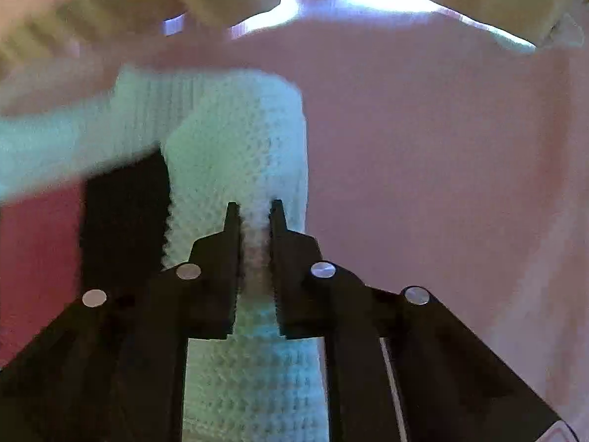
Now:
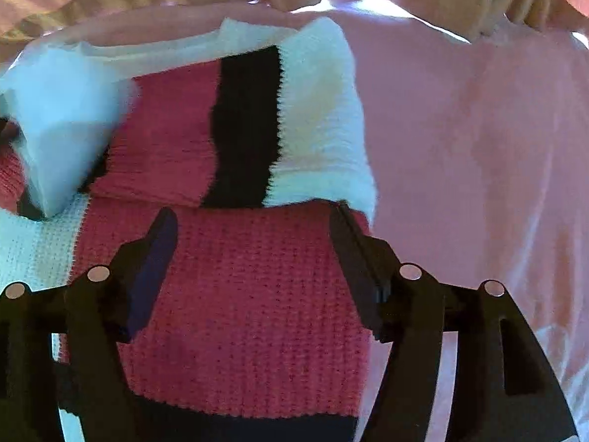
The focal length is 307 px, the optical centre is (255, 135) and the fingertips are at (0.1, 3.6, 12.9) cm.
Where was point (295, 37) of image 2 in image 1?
[194, 118]
